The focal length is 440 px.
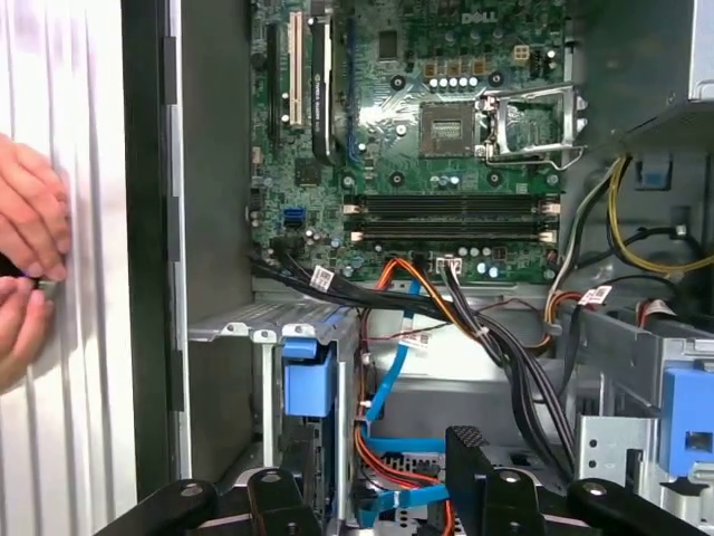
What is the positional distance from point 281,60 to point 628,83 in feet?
0.81

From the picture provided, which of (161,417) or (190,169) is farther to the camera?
(190,169)

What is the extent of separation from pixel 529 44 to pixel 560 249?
158 mm

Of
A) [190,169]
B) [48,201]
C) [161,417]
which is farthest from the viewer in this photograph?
[48,201]

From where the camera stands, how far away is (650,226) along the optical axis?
33.9 cm

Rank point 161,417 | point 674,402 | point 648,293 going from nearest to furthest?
point 674,402
point 161,417
point 648,293

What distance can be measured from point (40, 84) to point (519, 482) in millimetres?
504

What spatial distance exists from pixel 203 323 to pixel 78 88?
30.2 cm

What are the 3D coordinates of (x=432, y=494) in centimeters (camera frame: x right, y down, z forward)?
(3.5, 9.9, 19.8)

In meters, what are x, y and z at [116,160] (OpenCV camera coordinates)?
(-0.219, -0.104, 0.404)

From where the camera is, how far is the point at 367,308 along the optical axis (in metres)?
0.31

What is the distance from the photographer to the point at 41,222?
0.39 meters

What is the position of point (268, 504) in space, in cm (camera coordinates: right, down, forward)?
(-1.9, 5.0, 9.6)

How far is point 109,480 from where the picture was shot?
426 millimetres

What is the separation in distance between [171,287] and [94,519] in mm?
357

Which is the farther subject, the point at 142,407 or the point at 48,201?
the point at 48,201

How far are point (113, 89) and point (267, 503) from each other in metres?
0.42

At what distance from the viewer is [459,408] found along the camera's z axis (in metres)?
0.38

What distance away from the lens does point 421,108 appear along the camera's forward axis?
0.34m

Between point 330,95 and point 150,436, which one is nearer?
point 150,436

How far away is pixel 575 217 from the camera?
33.4 centimetres

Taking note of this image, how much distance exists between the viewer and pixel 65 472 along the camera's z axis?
432mm

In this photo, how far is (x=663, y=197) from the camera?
0.34 meters
